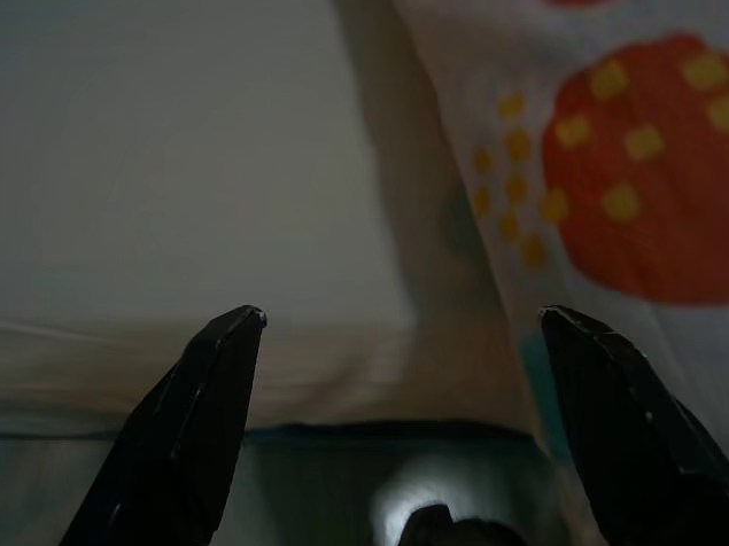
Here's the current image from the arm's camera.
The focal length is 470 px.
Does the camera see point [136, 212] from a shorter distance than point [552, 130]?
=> No.
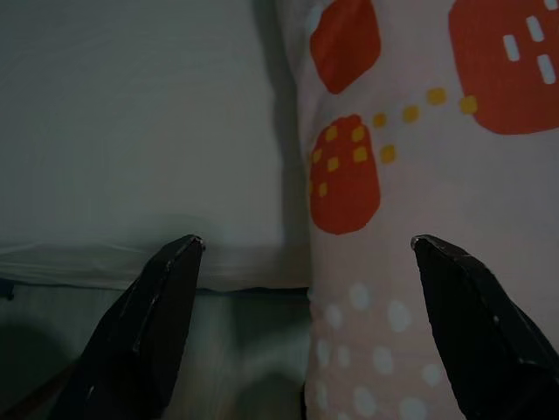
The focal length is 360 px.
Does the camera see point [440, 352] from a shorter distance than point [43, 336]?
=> Yes.
